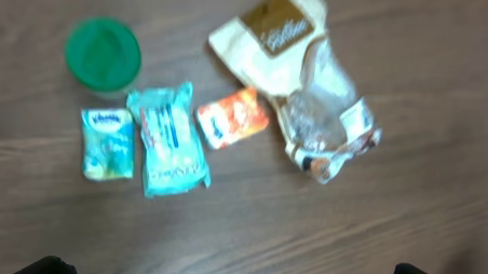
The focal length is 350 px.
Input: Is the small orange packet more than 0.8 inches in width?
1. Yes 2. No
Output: 1.
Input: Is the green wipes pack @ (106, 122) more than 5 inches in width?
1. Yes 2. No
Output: 2.
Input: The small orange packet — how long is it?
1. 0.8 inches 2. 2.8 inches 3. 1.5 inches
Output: 2.
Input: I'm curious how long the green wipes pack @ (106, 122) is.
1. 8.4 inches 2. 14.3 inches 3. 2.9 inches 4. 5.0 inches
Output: 3.
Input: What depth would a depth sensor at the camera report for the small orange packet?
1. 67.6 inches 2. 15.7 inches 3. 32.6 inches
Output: 2.
